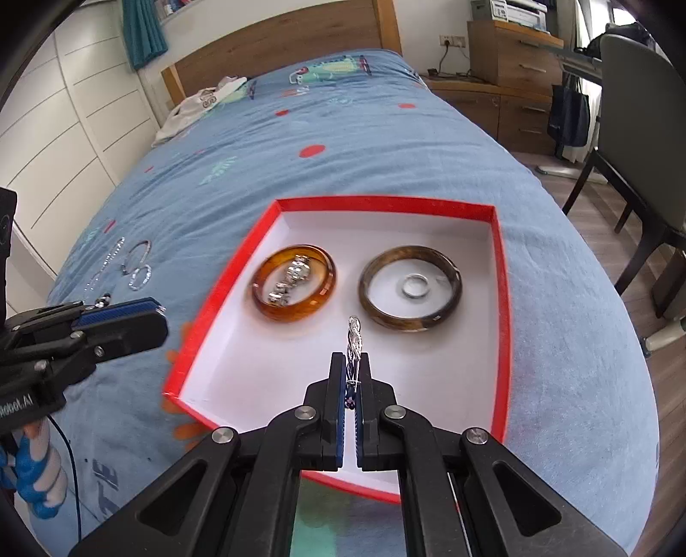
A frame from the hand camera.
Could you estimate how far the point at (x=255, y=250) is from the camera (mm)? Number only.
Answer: 227
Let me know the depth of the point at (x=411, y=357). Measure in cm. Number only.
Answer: 16.5
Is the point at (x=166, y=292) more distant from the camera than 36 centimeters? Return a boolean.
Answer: False
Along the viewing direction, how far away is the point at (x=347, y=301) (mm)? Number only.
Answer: 202
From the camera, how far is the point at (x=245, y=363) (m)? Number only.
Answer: 0.186
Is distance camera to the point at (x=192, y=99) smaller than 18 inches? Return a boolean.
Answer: False
